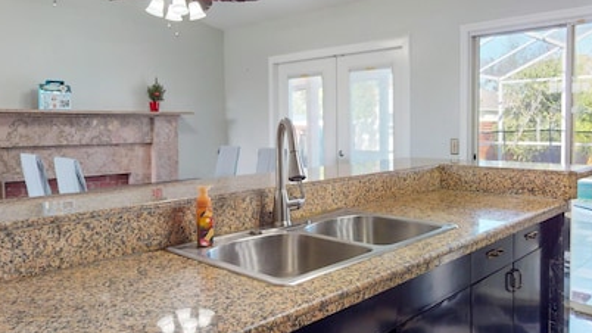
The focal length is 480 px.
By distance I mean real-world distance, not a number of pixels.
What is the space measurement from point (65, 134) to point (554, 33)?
4348mm

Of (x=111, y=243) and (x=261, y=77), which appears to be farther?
(x=261, y=77)

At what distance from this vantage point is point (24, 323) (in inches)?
36.7

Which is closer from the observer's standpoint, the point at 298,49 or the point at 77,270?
the point at 77,270

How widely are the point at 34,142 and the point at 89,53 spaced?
0.98 m

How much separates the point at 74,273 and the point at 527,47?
10.1ft

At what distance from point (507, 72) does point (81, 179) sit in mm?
2995

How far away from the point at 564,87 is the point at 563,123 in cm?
24

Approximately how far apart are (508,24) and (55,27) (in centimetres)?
405

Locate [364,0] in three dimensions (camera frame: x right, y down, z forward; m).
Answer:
(0.61, -1.46, 4.07)

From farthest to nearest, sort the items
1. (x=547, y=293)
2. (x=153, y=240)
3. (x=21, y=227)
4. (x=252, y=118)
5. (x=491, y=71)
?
(x=252, y=118)
(x=491, y=71)
(x=547, y=293)
(x=153, y=240)
(x=21, y=227)

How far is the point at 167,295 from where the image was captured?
1050mm

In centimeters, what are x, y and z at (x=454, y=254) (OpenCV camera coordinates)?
(47, 26, 137)

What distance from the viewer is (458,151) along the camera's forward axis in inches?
136

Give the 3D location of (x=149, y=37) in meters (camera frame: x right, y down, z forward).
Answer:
(-1.55, -1.39, 5.30)

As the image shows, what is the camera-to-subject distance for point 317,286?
106 centimetres

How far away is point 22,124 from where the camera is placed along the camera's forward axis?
460 cm

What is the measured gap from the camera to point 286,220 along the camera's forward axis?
5.36 feet

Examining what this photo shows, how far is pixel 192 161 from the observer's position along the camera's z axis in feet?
18.6

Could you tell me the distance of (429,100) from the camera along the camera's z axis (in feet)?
12.0

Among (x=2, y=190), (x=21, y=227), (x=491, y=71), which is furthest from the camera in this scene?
(x=2, y=190)

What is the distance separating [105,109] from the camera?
5.04 meters
